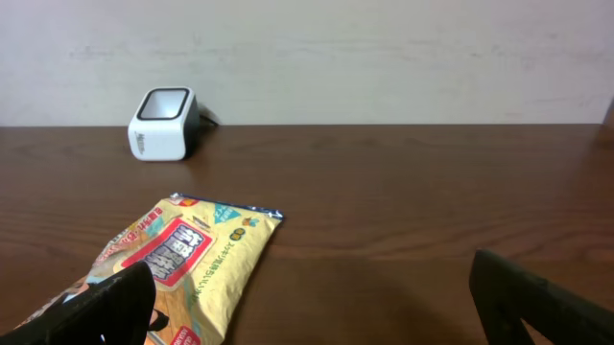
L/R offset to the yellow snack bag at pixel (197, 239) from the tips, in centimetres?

10.1 cm left

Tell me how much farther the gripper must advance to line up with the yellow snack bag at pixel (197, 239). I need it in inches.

6.5 in

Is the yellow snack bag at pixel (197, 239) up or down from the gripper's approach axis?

down

